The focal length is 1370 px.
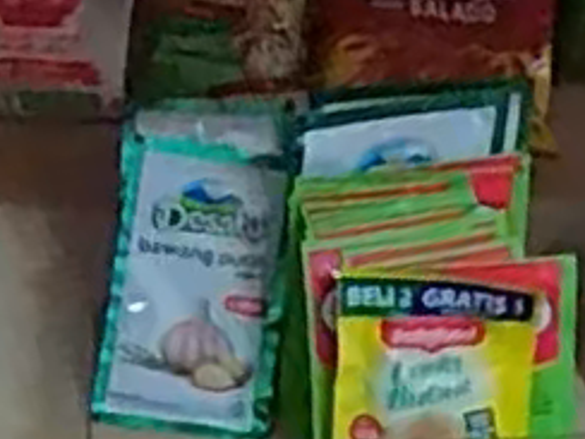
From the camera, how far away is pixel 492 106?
1.624ft

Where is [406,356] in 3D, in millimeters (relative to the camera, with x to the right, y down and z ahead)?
(39, 47, 473)

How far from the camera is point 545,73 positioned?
2.159ft

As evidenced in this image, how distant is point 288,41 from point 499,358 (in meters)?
0.224

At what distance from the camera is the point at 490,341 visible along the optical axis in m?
0.476

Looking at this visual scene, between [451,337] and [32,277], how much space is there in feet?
0.595

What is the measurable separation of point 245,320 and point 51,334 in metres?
0.082

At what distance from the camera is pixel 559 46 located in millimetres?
679

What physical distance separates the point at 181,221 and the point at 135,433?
0.080 meters

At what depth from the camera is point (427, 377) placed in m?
0.475

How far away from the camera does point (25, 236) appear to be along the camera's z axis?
57.1cm

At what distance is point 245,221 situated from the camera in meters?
0.509

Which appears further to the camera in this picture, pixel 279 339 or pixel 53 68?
pixel 53 68

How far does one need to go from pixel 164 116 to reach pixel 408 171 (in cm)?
9.4

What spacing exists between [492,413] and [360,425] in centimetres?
4.7

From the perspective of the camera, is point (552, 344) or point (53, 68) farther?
point (53, 68)

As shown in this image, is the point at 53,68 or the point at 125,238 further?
the point at 53,68

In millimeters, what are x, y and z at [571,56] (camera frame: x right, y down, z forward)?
(138, -81, 684)

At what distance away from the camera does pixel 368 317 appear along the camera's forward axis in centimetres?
46.8

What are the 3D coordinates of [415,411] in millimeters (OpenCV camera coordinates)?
(43, 66, 477)

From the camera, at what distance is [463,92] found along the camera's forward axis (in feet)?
1.614
